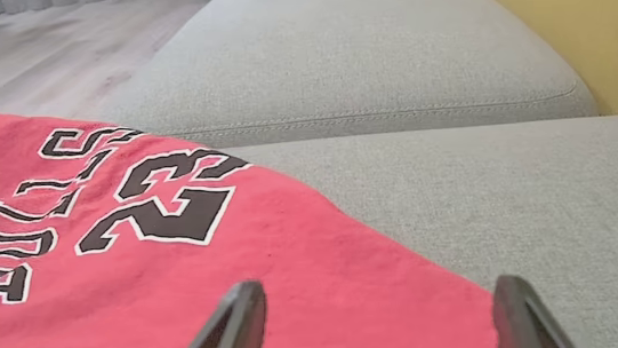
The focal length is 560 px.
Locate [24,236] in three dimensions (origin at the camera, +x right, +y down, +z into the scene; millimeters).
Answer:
(-148, 33, 308)

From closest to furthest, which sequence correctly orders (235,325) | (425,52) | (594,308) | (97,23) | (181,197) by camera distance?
(235,325)
(594,308)
(181,197)
(425,52)
(97,23)

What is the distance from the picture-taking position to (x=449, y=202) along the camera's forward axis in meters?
0.30

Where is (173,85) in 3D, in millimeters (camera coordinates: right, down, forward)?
(-146, -94, 653)

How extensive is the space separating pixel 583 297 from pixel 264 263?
5.19 inches

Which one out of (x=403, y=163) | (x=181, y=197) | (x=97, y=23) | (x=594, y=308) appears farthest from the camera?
(x=97, y=23)

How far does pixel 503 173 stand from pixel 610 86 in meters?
0.36

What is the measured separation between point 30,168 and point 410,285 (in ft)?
0.87

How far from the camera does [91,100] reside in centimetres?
188.8

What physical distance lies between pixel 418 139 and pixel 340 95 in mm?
200

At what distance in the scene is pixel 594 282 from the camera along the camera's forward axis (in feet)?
0.73

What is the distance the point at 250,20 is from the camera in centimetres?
86.0

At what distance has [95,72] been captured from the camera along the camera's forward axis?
2.20 m

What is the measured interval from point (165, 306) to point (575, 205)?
8.12 inches

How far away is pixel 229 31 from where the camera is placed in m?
0.81

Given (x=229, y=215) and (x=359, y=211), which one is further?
(x=359, y=211)

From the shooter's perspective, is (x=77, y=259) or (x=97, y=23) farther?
(x=97, y=23)

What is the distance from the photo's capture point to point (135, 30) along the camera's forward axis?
9.224 ft

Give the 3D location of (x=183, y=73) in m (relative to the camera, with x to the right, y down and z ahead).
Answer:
(-0.140, -0.110, 0.675)

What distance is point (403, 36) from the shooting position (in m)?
0.69

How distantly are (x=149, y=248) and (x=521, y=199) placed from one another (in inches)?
7.45

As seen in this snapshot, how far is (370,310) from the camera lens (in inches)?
8.07
